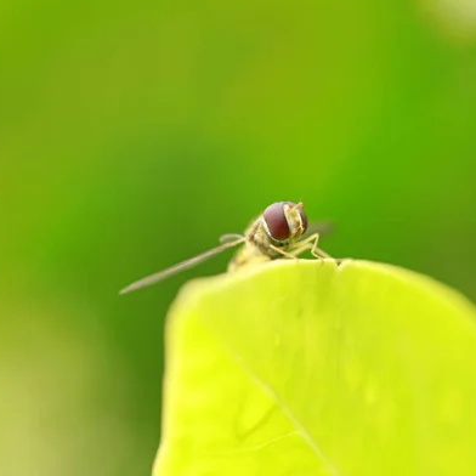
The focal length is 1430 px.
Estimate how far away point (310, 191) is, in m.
0.073
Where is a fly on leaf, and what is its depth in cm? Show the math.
Location: (256, 243)
Edge pixels: (120, 292), (317, 233)
Span in the image = sqrt((317 - 120)^2 + (292 - 233)^2) = 206 px
Actual span: about 1.0 cm
Distance = focal length * actual span / span in the image = 1430 * 1.0 / 206 = 6.9 cm
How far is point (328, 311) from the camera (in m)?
0.049
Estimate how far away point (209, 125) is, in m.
0.072
